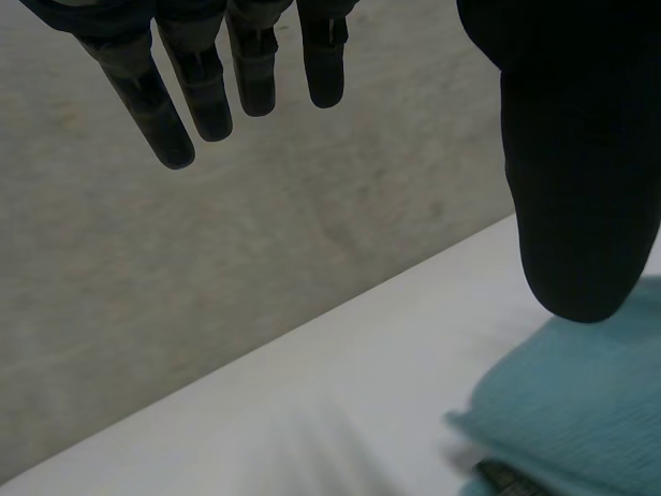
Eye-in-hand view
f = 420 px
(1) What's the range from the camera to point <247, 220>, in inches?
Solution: 24.9 in
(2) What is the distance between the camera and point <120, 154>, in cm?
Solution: 57.6 cm
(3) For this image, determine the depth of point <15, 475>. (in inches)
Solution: 22.1 in
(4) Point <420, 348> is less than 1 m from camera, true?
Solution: Yes
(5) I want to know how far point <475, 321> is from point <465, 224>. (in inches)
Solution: 12.4 in
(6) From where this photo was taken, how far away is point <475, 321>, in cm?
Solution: 46.9 cm
